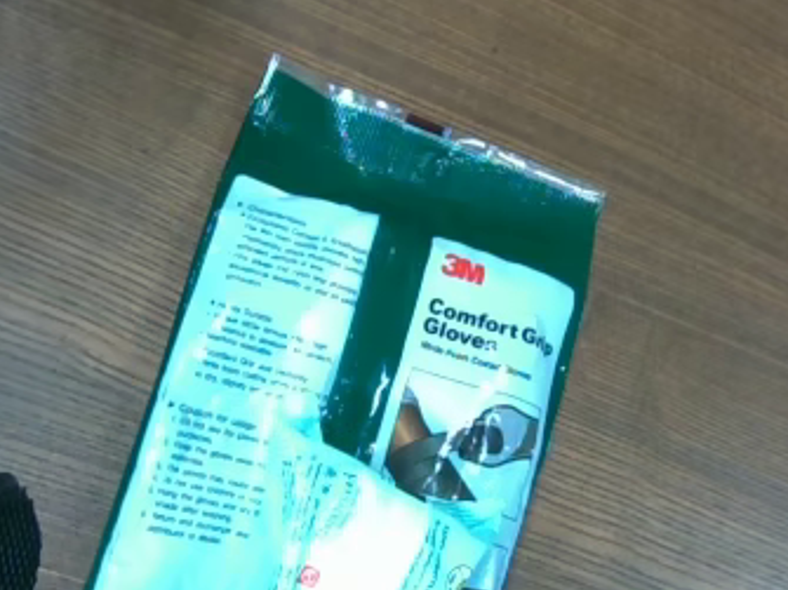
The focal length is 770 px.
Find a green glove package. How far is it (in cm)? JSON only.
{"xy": [342, 445], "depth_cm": 24.3}
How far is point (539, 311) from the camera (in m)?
0.277
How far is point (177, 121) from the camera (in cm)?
26.4
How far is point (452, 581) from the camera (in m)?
0.241
